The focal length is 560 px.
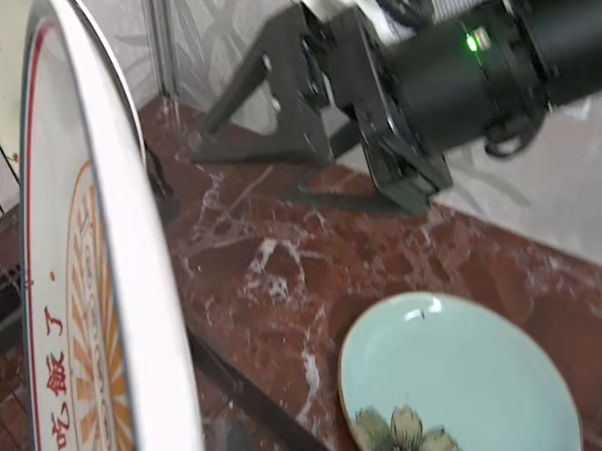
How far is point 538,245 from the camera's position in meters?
0.708

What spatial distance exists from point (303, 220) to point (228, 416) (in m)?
0.254

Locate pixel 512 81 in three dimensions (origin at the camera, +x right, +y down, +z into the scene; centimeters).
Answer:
(8.7, -5.9, 24.9)

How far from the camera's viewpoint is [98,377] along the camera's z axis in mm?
169

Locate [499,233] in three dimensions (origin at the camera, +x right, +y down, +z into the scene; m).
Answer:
(0.226, 0.003, 0.719)

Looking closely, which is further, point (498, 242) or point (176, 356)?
point (498, 242)

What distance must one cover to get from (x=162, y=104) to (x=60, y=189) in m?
0.747

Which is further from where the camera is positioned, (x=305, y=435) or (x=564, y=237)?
(x=564, y=237)

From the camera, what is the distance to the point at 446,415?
557 mm

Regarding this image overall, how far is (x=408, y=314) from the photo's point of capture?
61.5 centimetres

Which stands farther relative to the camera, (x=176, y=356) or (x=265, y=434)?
(x=265, y=434)

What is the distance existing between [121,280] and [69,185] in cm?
11.5

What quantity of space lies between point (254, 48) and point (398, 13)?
7.9 centimetres

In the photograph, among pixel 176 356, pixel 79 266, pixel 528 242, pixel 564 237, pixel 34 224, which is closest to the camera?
pixel 176 356

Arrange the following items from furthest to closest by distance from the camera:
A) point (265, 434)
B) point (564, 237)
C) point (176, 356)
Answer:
1. point (564, 237)
2. point (265, 434)
3. point (176, 356)

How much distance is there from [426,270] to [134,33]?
1.817ft

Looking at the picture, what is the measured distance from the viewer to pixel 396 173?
0.944 feet

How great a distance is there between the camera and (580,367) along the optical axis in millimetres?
607

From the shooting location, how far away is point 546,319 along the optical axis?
64.1 cm

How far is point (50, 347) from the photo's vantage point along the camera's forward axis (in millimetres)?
204

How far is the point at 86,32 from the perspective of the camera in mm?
87

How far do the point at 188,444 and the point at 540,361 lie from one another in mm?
570

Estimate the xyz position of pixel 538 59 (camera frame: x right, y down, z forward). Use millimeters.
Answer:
(96, -66, 244)
